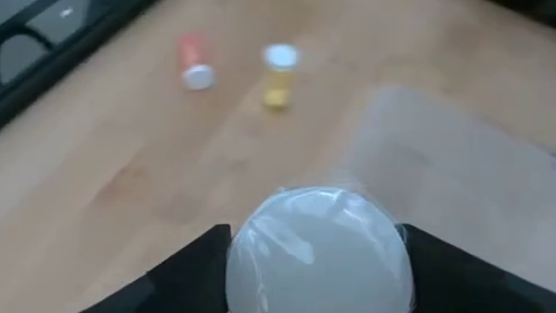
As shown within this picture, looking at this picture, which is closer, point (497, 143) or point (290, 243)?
point (290, 243)

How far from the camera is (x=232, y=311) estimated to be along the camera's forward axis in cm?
9.1

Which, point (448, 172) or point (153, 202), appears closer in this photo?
point (153, 202)

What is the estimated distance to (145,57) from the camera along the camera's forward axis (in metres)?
0.41

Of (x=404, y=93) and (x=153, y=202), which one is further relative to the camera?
(x=404, y=93)

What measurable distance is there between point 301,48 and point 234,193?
19.3 centimetres

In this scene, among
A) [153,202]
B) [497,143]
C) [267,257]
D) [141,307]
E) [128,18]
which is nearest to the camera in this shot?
[141,307]

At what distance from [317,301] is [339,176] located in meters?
0.27

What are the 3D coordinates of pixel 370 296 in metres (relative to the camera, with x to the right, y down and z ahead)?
(0.021, 0.033, 0.089)

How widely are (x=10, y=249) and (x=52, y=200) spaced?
0.05 m

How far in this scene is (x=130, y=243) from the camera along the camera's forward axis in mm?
306

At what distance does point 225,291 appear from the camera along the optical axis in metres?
0.09

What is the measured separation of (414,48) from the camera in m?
0.46

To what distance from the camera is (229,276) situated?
0.306 ft

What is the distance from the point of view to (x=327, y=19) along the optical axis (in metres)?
0.47

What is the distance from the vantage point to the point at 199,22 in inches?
17.51

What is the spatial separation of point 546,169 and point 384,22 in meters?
0.24

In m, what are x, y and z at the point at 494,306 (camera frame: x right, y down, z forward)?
(0.036, 0.025, 0.063)

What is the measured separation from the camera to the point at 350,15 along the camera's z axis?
0.48 meters

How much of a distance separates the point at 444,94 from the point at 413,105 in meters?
0.04

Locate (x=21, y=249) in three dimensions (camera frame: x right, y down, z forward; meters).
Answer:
(-0.198, 0.072, 0.295)

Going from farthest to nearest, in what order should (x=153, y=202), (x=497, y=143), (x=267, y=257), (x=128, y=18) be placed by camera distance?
(x=128, y=18)
(x=497, y=143)
(x=153, y=202)
(x=267, y=257)

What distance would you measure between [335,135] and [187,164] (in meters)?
0.14
